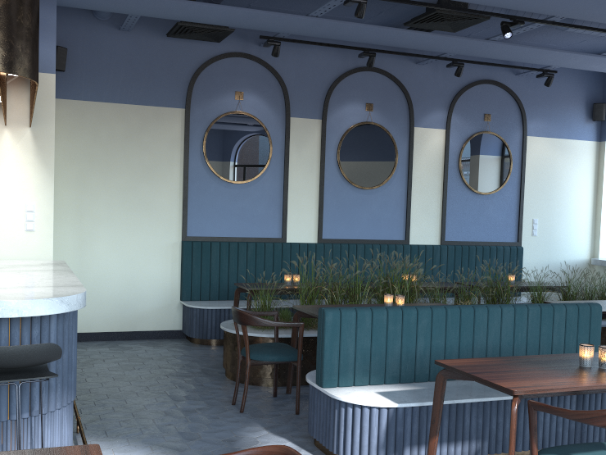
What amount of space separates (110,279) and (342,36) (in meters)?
3.70

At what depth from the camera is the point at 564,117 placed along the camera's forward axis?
34.2ft

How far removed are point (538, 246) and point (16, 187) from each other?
7119mm

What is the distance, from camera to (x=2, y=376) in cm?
314

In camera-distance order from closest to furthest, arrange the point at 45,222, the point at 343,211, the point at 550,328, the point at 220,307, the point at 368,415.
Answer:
the point at 368,415, the point at 550,328, the point at 45,222, the point at 220,307, the point at 343,211

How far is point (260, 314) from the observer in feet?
19.4

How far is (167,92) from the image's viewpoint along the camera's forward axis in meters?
8.34

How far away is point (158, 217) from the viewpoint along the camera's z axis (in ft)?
27.4

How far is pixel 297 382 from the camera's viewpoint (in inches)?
216

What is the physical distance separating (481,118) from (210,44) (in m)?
3.83

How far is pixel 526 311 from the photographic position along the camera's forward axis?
5.06 metres

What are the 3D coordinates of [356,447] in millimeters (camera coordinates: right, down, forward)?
(319, 1305, 4286)

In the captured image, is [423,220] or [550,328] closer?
[550,328]

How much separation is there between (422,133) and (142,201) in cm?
376

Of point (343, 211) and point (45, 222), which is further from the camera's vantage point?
point (343, 211)

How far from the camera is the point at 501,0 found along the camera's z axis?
625 centimetres

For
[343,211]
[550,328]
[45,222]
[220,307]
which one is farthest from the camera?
[343,211]

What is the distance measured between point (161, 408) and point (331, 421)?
1668 millimetres

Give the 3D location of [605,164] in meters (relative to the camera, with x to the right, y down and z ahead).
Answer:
(4.35, -0.90, 10.59)

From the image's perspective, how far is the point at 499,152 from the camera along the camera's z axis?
395 inches

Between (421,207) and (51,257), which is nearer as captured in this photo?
(51,257)

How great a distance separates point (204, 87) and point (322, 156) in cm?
168

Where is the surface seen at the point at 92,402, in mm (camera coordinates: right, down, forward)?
(-1651, 1372, 5607)
